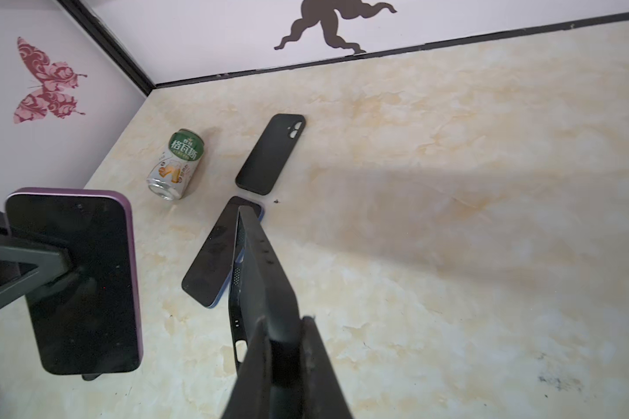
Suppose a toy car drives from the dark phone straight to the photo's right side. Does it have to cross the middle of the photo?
yes

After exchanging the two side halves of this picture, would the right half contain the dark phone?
yes

